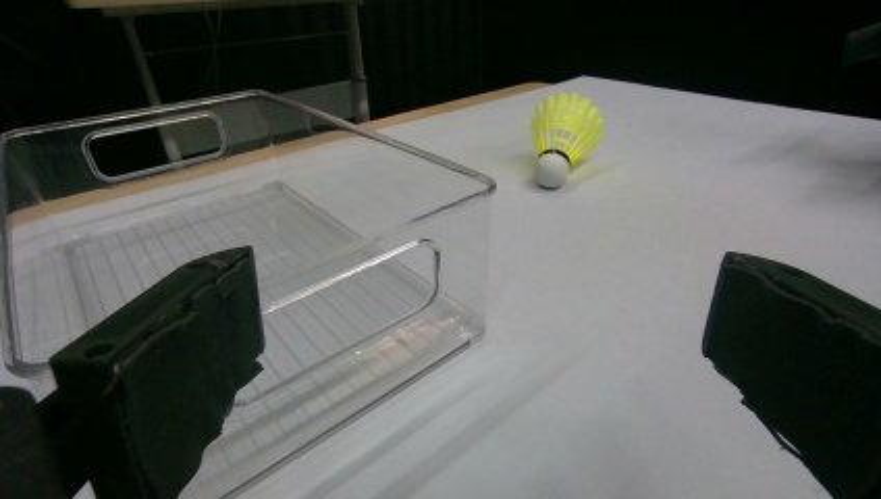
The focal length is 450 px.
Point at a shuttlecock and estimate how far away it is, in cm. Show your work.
Location: (568, 119)
Endpoints: (534, 116), (582, 156)
Apparent size = √((582 − 534)² + (156 − 116)²) = 62 px
Actual size ≈ 5.2 cm
Distance from the camera = focal length × actual size / apparent size = 450 × 5.2 / 62 = 37.7 cm
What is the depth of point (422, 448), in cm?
16.6
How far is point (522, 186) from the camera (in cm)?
36.0
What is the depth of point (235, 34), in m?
1.507
